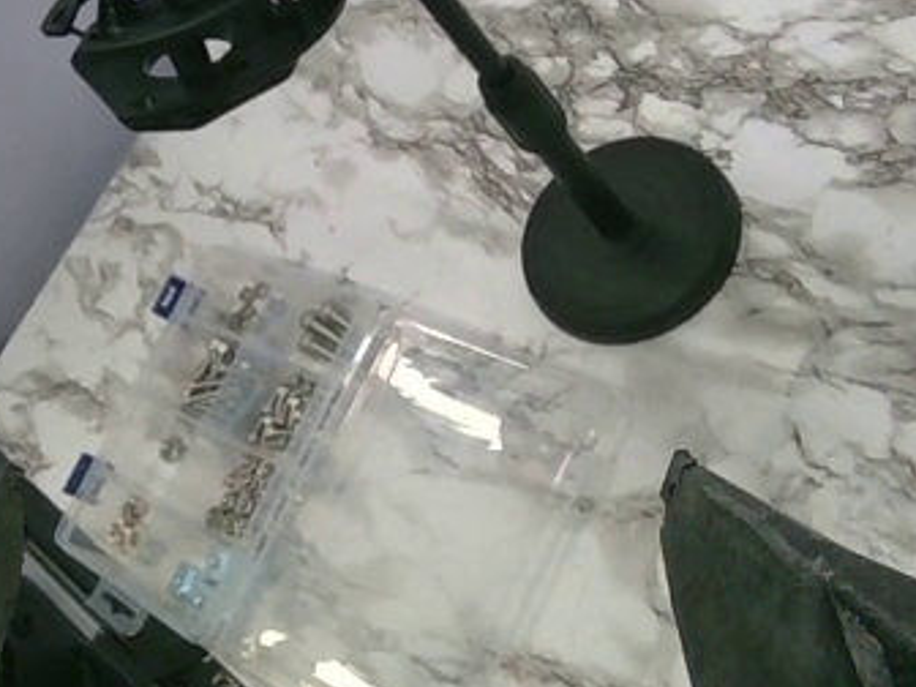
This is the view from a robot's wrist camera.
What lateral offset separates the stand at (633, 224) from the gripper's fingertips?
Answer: Right 0.129 m
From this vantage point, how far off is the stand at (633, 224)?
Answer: 0.517 m
